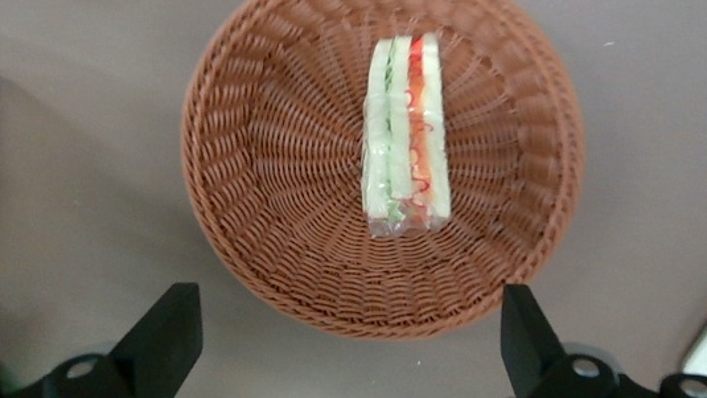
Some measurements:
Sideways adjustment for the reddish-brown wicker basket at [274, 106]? 8.3 centimeters to the left
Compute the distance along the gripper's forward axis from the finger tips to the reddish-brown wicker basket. 25.9 centimeters
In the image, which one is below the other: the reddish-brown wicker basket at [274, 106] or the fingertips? the fingertips
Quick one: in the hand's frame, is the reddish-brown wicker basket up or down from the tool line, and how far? 2.7 centimeters up
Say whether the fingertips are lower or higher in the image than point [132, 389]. higher
